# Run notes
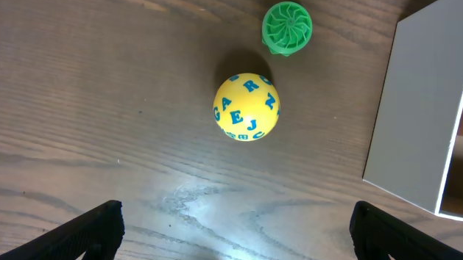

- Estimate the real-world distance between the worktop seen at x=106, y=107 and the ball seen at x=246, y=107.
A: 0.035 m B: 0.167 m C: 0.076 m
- B
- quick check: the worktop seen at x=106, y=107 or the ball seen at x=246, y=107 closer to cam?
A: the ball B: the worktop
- A
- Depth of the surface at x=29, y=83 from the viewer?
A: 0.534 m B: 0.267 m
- B
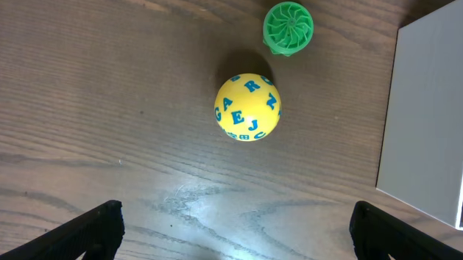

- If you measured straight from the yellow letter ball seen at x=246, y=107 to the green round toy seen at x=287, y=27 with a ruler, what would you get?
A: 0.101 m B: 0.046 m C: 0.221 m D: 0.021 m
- A
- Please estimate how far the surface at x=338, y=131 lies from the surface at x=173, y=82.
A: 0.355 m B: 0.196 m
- B
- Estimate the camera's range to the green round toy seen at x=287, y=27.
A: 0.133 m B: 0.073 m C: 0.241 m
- C
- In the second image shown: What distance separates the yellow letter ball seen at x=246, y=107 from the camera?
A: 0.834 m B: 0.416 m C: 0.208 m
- C
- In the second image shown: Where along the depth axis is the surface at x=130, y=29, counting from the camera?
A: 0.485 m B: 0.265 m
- B
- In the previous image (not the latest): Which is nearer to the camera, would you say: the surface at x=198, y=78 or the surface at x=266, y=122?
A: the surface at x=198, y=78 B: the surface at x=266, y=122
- B
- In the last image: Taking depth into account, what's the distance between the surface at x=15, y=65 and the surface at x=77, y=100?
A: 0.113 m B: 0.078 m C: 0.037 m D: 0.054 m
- B
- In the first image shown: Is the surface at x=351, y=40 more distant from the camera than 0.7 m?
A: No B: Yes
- A
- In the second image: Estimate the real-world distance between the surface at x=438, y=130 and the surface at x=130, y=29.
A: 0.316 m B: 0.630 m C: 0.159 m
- A
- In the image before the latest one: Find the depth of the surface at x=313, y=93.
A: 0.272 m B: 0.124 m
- A
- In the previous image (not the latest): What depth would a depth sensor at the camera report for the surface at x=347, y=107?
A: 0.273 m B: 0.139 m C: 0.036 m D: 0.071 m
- A
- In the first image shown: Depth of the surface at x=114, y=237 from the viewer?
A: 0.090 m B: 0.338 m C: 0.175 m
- A
